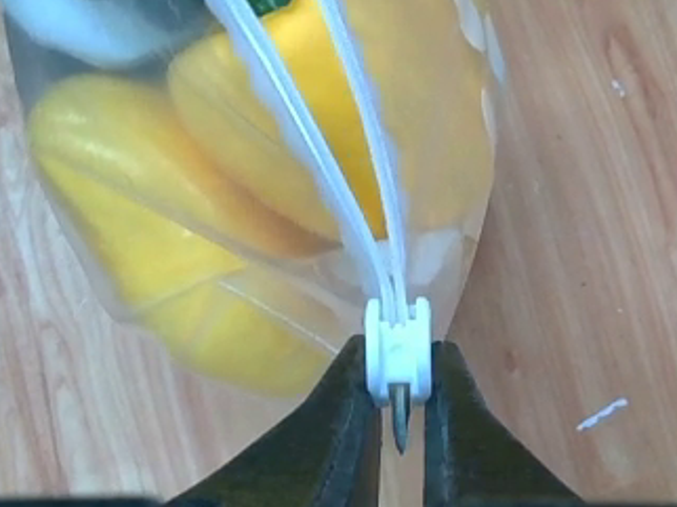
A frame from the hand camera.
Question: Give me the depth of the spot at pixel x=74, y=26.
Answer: 20.8 cm, roughly.

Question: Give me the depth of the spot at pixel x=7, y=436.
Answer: 35.1 cm, roughly.

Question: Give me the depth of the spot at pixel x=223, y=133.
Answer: 19.1 cm, roughly.

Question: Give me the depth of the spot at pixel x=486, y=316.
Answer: 36.4 cm, roughly.

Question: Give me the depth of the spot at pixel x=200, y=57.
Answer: 19.0 cm, roughly.

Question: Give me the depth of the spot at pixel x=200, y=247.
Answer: 19.5 cm, roughly.

